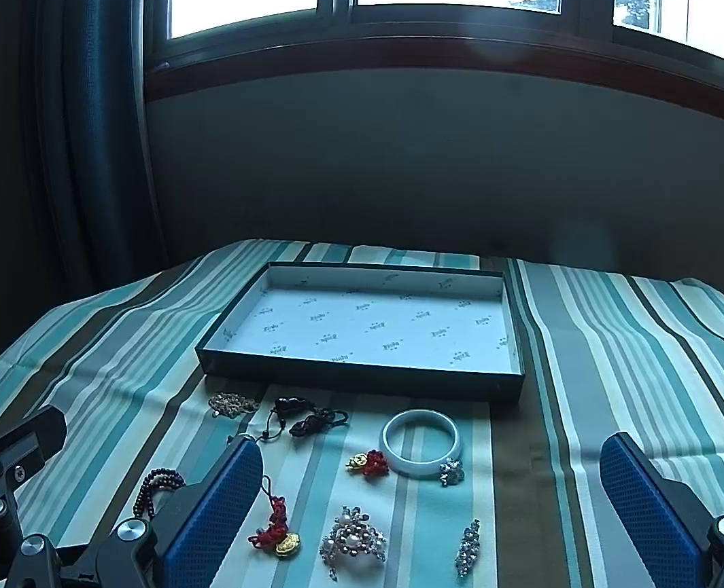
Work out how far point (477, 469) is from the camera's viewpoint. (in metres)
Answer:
0.300 metres
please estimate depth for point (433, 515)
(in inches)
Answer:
10.5 inches
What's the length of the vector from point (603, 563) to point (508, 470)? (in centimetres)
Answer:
11.0 centimetres
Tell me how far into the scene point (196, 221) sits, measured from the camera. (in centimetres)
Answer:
106.0 centimetres
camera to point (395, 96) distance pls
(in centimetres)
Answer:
80.8 centimetres
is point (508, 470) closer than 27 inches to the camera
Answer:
yes
